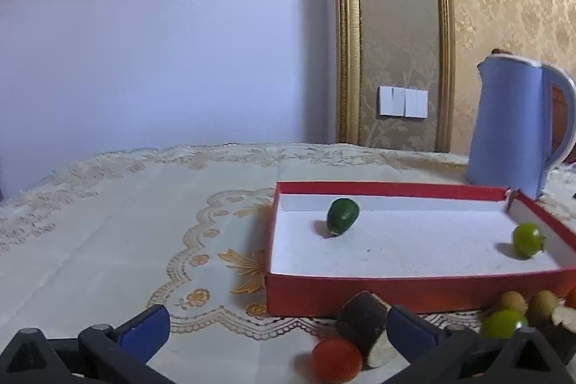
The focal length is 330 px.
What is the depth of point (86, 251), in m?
0.30
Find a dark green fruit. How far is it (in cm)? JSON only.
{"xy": [343, 216], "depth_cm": 31.8}
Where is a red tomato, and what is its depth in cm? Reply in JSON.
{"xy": [337, 360], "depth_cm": 16.3}
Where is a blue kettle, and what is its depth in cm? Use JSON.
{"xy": [508, 125], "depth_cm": 41.0}
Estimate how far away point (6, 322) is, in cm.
19.1
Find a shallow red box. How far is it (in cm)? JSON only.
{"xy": [378, 288], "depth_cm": 21.1}
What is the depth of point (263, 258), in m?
0.29
